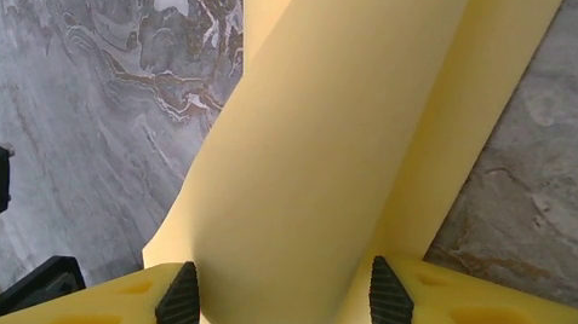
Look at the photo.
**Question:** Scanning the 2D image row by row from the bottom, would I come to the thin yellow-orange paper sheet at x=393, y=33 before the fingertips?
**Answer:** No.

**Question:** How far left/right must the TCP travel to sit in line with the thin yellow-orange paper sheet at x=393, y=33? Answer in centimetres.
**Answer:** About 1.7 cm to the right, I think.

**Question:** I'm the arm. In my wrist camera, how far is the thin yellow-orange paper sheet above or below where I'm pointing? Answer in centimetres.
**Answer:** Moving 5.0 cm up aligns it.

